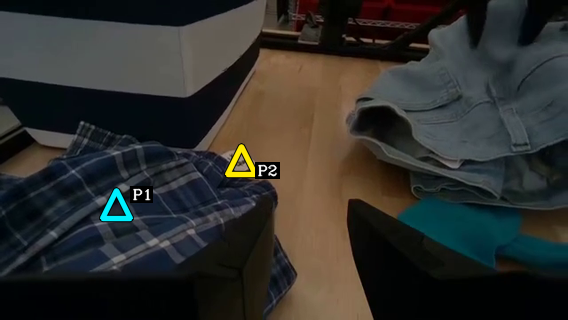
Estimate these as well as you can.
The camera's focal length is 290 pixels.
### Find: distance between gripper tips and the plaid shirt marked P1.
12.6cm.

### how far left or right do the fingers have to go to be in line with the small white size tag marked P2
Probably 6.4cm left.

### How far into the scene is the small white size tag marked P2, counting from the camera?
It's about 33.9cm away.

